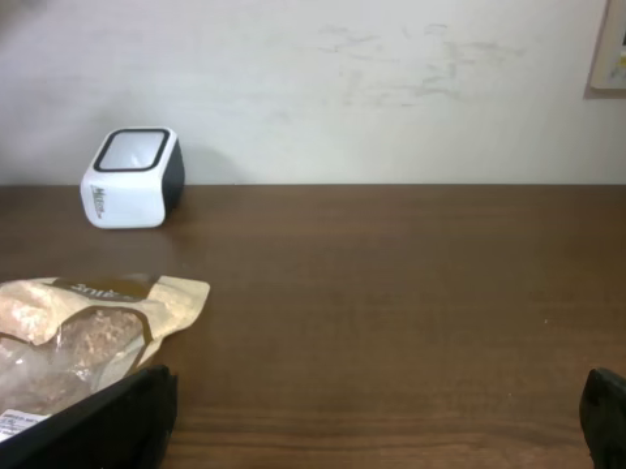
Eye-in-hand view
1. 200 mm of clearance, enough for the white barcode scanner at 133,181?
yep
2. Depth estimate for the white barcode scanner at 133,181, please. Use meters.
0.481 m
